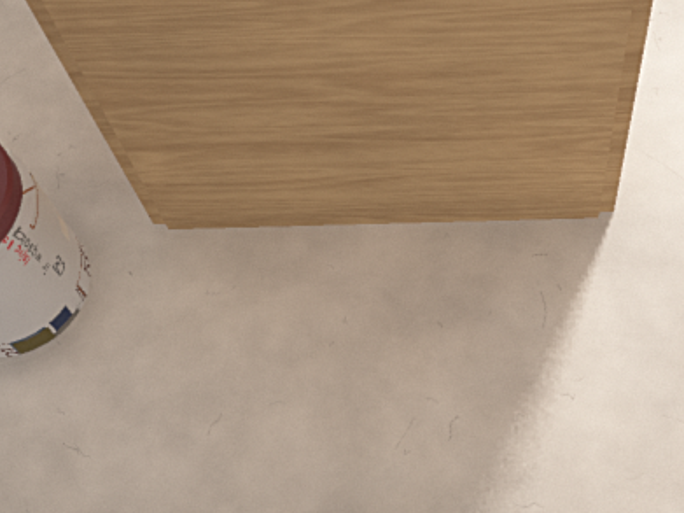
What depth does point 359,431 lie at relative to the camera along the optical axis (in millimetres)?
551

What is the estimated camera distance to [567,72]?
1.573ft

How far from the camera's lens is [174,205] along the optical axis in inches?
23.47

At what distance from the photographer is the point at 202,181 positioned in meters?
0.573
